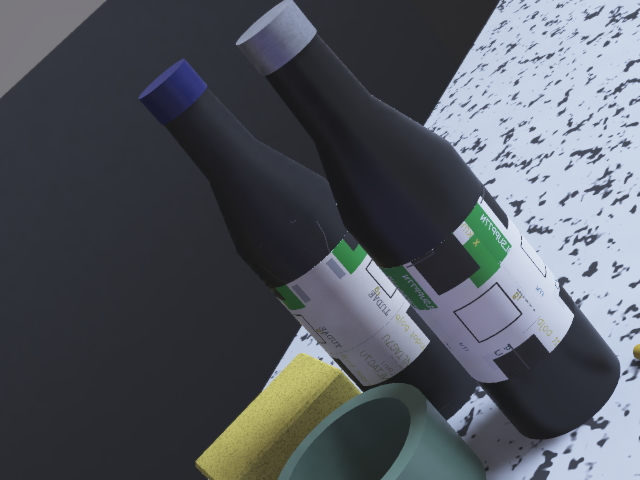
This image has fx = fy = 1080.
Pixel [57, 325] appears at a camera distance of ninety-seven centimetres.
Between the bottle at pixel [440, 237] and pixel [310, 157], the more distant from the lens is pixel [310, 157].
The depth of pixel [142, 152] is one hundred nine centimetres.
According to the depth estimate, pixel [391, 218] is forty-six centimetres from the camera.
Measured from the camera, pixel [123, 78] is one hundred ten centimetres away.
